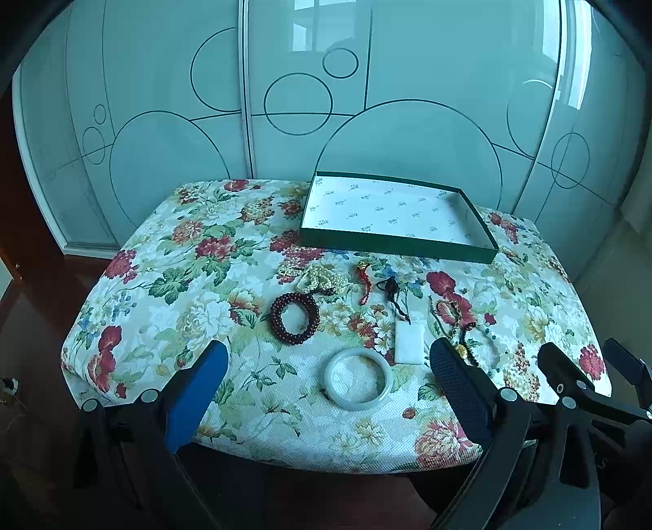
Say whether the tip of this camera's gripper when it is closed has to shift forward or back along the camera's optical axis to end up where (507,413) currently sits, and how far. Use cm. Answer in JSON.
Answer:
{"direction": "back", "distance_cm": 7.7}

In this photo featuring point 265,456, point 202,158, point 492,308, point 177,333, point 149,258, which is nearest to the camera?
point 265,456

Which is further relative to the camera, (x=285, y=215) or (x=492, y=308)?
(x=285, y=215)

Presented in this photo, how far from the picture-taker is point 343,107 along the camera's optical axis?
0.45 metres

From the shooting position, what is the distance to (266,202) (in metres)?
0.47

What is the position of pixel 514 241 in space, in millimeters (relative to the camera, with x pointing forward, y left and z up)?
(436, -407, 68)

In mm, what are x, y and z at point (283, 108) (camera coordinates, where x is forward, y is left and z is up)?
(455, 98, 359)

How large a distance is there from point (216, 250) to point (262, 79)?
1.252ft

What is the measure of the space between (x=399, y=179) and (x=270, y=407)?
1.586 feet

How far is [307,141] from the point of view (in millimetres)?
512

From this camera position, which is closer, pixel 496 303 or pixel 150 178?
pixel 496 303

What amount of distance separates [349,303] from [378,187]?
30.9 centimetres

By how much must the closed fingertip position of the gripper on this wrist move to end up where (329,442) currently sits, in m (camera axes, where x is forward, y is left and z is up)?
(0.064, -0.001, -0.124)

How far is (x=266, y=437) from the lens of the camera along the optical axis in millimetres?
194

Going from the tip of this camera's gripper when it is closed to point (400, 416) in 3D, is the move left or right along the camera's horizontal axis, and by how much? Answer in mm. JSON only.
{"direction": "right", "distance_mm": 72}

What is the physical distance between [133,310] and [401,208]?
0.51m

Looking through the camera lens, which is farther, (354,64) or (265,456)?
(354,64)

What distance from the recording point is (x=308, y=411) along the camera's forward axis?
21.6 centimetres

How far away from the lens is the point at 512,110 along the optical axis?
0.37 meters

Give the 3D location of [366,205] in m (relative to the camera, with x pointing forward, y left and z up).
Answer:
(0.470, -0.072, 0.130)

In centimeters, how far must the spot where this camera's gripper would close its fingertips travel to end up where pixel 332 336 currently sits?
15.2

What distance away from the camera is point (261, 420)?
20.6cm

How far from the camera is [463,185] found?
1.765 ft

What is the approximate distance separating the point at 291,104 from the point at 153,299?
1.523ft

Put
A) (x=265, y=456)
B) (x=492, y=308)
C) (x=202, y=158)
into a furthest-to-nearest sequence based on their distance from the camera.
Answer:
(x=202, y=158)
(x=492, y=308)
(x=265, y=456)

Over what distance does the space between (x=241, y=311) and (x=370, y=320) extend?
158 mm

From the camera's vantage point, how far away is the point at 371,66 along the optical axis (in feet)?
1.22
